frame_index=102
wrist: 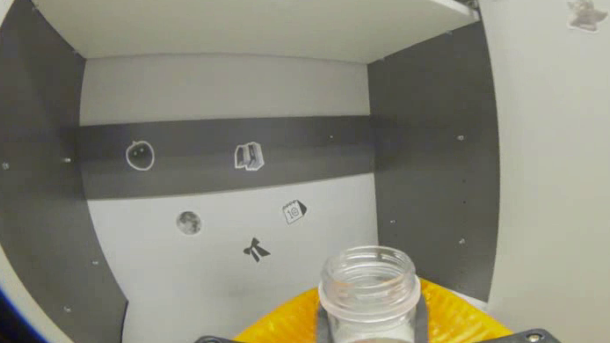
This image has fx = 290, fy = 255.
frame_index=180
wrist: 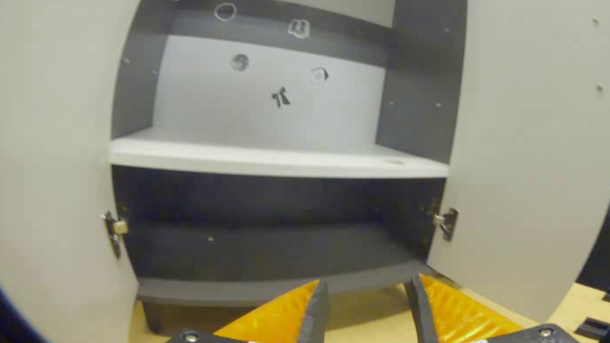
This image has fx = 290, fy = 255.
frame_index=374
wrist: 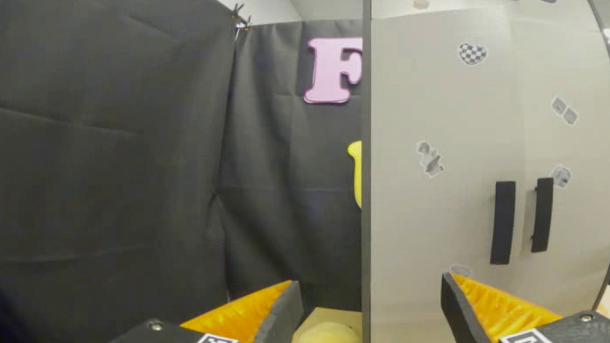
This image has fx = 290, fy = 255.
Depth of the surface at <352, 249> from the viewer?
Around 42.2 inches
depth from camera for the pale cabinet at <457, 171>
Around 16.0 inches
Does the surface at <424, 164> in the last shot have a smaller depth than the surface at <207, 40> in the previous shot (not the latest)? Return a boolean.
True
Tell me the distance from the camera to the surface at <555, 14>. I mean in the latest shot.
Around 13.1 inches
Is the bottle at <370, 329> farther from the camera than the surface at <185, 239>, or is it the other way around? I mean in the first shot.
The surface at <185, 239>
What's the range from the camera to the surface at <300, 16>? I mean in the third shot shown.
Around 111.4 inches
